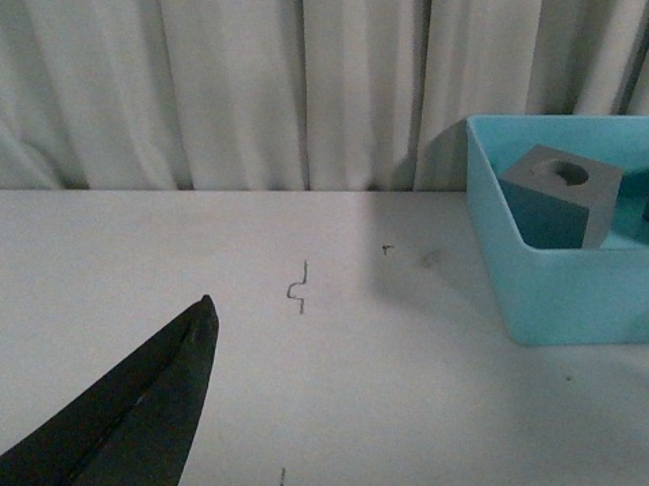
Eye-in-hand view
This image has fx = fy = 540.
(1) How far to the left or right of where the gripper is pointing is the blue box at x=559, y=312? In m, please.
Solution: right 0.131 m
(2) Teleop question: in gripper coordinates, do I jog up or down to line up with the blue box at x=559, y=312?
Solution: down
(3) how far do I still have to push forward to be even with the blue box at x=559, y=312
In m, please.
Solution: 0.233 m
